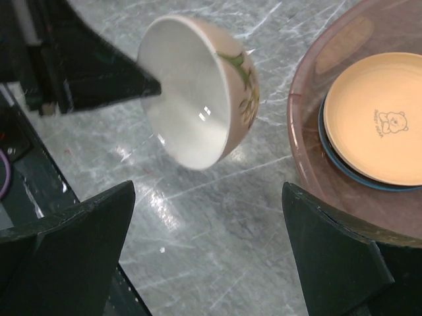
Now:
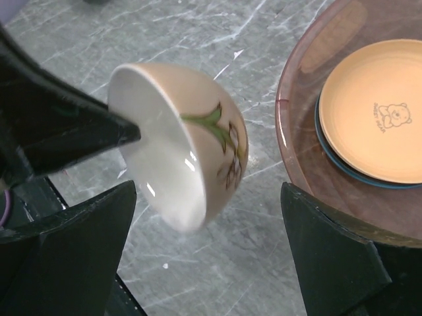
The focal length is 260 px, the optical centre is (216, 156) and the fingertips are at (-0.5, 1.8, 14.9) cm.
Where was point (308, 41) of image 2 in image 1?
[320, 46]
